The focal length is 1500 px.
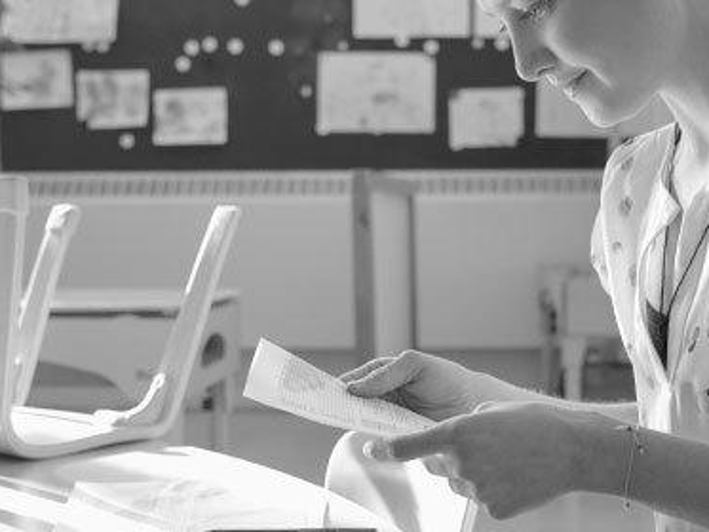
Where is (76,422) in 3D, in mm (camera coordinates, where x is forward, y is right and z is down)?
(1565, -286, 162)

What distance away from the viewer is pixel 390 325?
3.48m

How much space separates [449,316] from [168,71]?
4.12 ft

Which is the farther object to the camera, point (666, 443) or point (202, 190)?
point (202, 190)

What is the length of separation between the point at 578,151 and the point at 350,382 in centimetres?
406

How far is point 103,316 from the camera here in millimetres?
3129

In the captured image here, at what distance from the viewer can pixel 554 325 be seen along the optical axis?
4.81 m

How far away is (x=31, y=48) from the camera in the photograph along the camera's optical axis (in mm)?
5178

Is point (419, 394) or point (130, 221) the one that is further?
point (130, 221)

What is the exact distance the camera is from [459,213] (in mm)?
5049

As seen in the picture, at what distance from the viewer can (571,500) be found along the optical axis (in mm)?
3838

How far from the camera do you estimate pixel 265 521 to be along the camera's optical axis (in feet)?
3.44

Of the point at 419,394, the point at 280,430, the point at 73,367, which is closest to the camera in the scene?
the point at 419,394

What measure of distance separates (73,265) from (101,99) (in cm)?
57

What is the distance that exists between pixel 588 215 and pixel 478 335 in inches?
21.8

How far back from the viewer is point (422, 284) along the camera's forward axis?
16.7 feet

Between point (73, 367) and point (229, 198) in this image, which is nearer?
point (73, 367)

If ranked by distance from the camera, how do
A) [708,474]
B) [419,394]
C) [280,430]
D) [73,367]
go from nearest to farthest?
[708,474] < [419,394] < [73,367] < [280,430]

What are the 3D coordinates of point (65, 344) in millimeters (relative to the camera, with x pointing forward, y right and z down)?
(3154, -598, 165)

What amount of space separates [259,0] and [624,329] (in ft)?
13.3

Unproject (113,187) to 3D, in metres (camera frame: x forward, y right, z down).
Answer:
(5.18, -0.82, -0.27)

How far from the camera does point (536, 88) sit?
5.00 m

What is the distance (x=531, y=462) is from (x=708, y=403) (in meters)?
0.24
